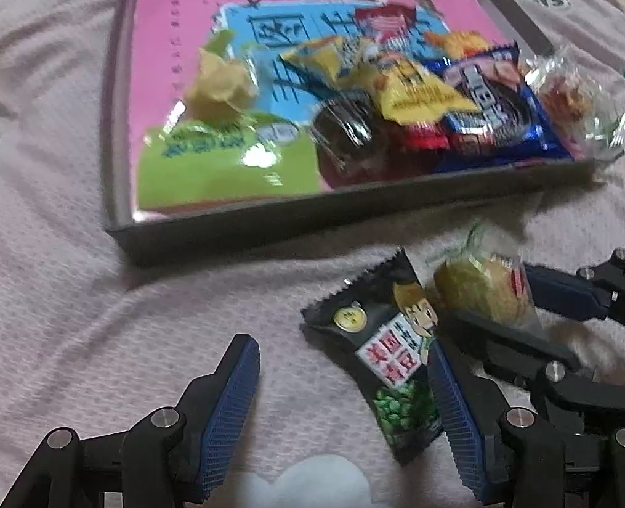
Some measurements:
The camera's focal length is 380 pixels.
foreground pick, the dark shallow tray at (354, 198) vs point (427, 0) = dark shallow tray at (354, 198)
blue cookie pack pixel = (489, 100)
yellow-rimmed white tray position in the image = not in the image
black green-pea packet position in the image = (392, 347)
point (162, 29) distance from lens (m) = 0.189
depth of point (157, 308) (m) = 0.136
